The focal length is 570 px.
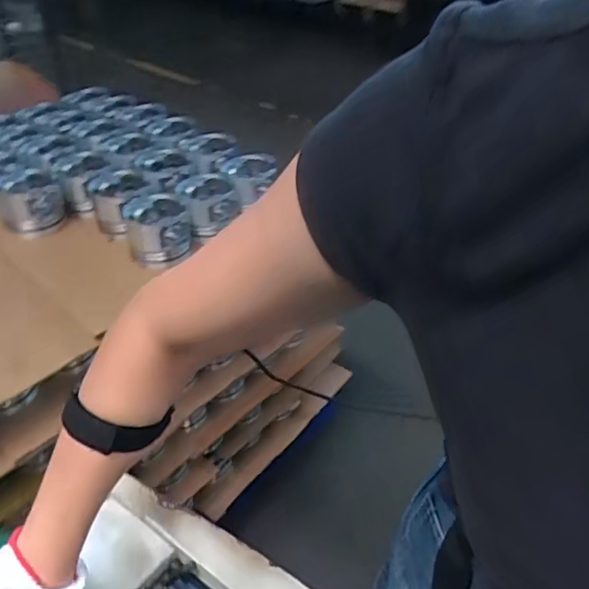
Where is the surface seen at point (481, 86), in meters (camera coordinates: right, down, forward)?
(0.070, -0.078, 0.214)

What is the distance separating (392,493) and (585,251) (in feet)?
6.161

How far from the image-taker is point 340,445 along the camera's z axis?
1860 mm

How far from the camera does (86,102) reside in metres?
1.464

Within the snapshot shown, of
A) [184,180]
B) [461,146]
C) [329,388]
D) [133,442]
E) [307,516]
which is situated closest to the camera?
[461,146]

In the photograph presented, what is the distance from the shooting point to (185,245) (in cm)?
105.8

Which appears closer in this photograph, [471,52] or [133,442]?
[471,52]

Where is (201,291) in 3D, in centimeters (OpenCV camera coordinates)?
(-5.8, -0.2, 35.5)

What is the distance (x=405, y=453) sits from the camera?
1.960m

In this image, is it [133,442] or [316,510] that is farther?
[316,510]

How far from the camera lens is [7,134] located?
131.9 centimetres

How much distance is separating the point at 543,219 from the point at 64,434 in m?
0.343

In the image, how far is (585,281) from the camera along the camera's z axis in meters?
0.214

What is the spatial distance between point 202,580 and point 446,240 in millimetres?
597

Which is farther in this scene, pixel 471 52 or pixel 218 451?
pixel 218 451

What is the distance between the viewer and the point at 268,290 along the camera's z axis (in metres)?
0.334

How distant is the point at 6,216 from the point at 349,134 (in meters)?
1.032

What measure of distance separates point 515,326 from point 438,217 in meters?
0.056

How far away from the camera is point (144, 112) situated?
1421 mm

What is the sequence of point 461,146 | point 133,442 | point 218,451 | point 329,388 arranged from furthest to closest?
point 329,388 → point 218,451 → point 133,442 → point 461,146

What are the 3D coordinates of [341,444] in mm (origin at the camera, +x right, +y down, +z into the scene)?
(153, 496, 1860)

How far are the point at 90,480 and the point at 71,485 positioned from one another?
0.050ft

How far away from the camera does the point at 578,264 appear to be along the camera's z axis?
0.214m
